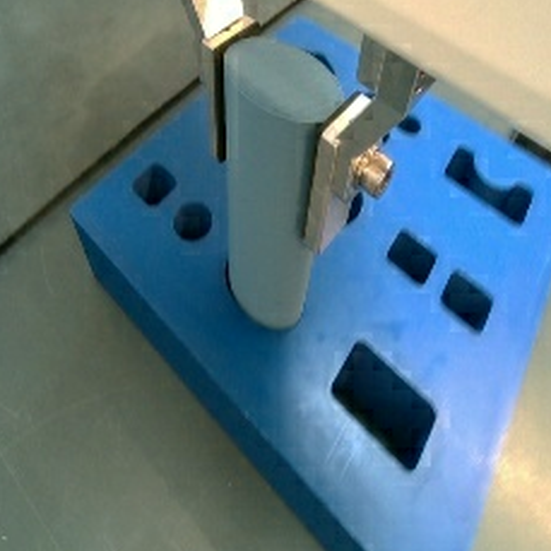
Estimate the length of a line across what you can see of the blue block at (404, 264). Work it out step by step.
Actual size ≈ 24.4 cm
Edge pixels: (219, 422), (530, 157)
Apparent size = √((530 - 219)² + (422 - 157)²) = 409 px
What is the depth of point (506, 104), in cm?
6.5
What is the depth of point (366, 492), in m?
0.156
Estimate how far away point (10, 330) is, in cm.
23.6
